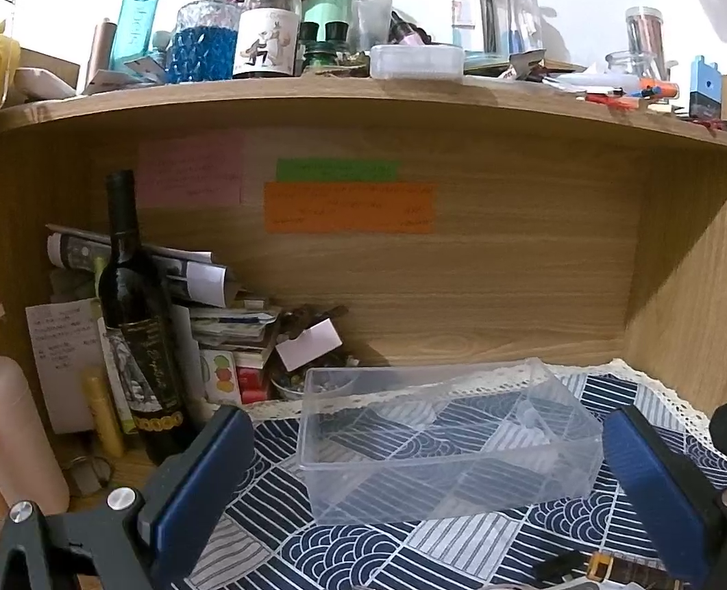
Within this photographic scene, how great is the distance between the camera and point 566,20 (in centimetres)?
44.3

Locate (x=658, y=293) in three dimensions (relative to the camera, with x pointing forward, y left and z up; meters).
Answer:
(0.472, -0.400, 0.001)

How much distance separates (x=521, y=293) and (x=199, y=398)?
1.394 ft

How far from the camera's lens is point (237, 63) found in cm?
28.5

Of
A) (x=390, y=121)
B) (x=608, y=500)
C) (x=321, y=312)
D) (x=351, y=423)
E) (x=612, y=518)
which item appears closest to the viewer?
(x=612, y=518)

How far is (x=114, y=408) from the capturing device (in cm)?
38.7

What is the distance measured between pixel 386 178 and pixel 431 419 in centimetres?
28.8

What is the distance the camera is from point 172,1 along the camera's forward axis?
1.374ft

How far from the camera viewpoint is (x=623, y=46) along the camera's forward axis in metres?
0.450

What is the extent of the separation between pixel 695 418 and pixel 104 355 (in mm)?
679

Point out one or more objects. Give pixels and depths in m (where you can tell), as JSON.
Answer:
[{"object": "patterned cloth", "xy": [401, 539], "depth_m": 0.294}, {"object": "clear compartment box", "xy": [443, 435]}]

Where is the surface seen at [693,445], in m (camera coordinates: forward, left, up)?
(0.350, -0.371, -0.180)

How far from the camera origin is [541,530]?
11.34 inches

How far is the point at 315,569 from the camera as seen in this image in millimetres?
266

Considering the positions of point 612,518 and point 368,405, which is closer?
point 612,518

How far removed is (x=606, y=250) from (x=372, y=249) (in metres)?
0.332

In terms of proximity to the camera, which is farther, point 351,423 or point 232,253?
point 232,253

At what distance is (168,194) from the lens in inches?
18.99
